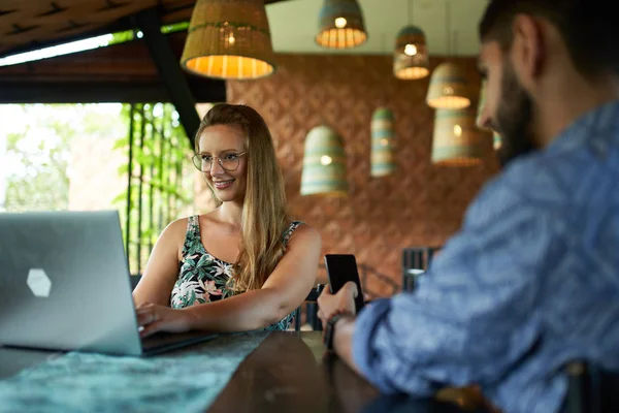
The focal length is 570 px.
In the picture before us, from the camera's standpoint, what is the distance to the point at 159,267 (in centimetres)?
192

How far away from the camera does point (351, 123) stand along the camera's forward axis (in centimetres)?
793

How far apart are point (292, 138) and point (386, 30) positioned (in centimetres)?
188

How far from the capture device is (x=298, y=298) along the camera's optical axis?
1.67 metres

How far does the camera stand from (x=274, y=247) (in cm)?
185

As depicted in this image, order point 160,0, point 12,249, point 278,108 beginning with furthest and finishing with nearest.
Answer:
1. point 278,108
2. point 160,0
3. point 12,249

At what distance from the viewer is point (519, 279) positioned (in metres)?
0.66

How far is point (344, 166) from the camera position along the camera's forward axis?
5.33 m

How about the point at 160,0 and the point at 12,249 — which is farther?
the point at 160,0

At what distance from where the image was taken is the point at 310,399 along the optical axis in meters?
0.79

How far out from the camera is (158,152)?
5.91 meters

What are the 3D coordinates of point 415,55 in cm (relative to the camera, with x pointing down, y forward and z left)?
(-127, 479, -89)

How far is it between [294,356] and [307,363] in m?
0.08

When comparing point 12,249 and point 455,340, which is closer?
point 455,340

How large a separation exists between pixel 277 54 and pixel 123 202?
298 centimetres

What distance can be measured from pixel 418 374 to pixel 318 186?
445cm

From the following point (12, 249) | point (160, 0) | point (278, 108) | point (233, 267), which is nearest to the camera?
point (12, 249)

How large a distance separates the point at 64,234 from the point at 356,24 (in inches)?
117

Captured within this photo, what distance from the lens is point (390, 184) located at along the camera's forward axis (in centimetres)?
798

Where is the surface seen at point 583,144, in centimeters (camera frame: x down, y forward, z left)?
(-7, 68, -33)

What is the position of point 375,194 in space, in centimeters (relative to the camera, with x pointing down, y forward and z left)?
(-17, 796, -91)

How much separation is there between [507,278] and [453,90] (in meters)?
3.91

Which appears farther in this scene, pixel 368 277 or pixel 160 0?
pixel 368 277
